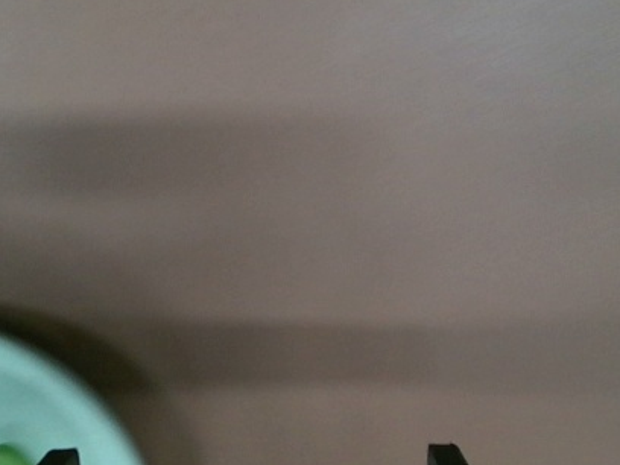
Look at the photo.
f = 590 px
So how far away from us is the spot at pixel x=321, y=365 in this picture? 10 inches
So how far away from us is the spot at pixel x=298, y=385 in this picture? 10 inches
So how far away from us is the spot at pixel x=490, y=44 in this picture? 9 inches
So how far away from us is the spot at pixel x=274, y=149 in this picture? 9 inches
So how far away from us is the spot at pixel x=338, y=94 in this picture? 9 inches
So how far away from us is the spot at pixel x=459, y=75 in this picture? 9 inches
